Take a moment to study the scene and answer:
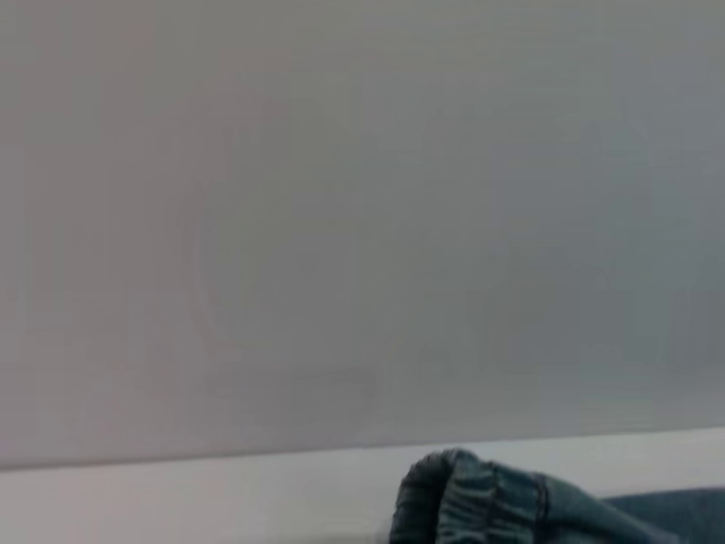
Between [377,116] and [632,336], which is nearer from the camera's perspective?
[377,116]

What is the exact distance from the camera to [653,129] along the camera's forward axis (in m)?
0.338

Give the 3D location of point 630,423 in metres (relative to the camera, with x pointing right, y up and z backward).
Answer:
(0.185, -0.100, -0.467)

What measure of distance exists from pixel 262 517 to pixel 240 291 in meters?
0.137

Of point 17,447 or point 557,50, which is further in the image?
point 17,447

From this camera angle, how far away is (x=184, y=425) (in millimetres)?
419

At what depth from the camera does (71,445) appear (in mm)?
418

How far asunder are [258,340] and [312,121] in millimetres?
134

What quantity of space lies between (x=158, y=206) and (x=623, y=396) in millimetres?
313

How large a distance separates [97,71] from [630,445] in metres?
0.397

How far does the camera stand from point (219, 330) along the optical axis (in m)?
0.378

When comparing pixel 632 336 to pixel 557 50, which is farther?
pixel 632 336

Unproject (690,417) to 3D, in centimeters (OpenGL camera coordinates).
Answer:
(22.7, -9.7, -47.2)

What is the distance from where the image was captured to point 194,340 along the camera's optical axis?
0.381 meters

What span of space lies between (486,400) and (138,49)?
0.937ft

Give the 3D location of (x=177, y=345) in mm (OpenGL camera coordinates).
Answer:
(-98, -39, -382)

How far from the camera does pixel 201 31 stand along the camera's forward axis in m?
0.286

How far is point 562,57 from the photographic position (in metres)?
0.310

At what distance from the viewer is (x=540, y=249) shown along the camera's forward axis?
0.368 m

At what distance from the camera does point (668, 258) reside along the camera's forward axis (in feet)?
1.258

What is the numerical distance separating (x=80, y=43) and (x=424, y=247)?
0.603 ft
